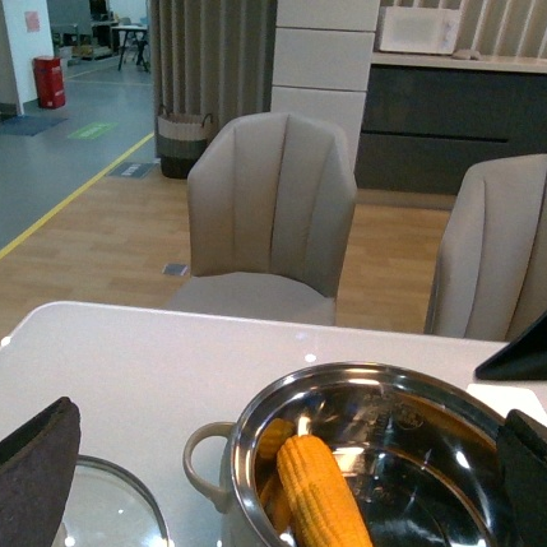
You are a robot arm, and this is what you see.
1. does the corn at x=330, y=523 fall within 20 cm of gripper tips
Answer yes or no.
no
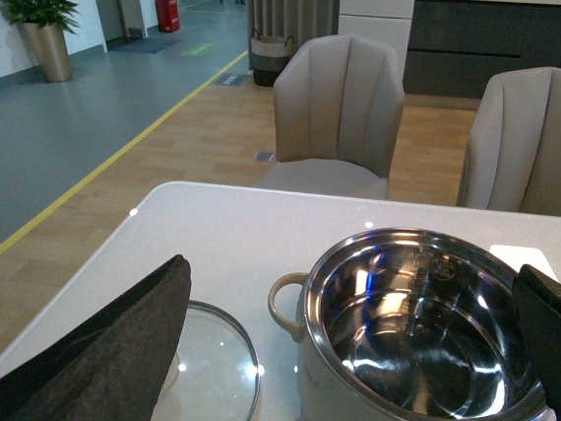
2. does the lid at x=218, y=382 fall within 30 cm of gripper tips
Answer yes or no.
no
